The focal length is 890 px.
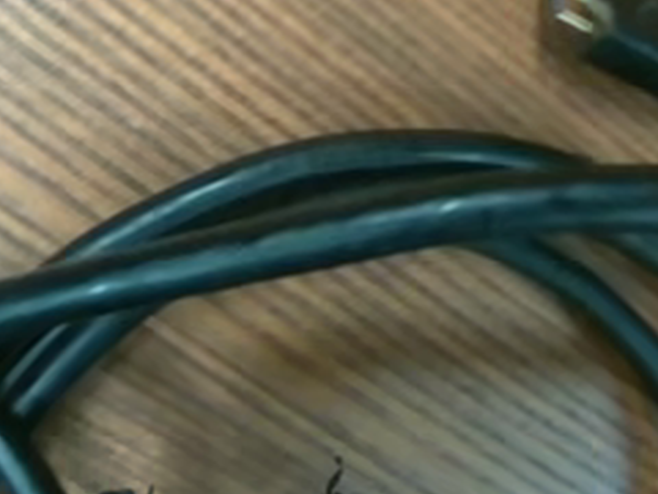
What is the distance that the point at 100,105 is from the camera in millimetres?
114

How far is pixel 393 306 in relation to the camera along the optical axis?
127 mm

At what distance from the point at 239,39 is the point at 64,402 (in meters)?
0.054

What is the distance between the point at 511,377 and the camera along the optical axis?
0.133 m

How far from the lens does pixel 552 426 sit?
0.444 feet

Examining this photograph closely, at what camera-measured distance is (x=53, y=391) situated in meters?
0.110

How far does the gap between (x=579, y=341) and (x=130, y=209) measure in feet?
0.225

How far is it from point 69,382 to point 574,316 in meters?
0.073

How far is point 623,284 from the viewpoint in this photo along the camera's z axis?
135 mm

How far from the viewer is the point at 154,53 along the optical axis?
11.5cm

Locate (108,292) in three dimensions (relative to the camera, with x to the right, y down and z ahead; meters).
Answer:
(-0.023, 0.005, 0.090)

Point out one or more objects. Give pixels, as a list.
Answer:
- cables (464,207)

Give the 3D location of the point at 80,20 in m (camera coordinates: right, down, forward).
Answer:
(-0.032, -0.029, 0.112)

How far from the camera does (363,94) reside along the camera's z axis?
0.401 ft

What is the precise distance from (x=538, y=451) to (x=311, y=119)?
6.0 centimetres
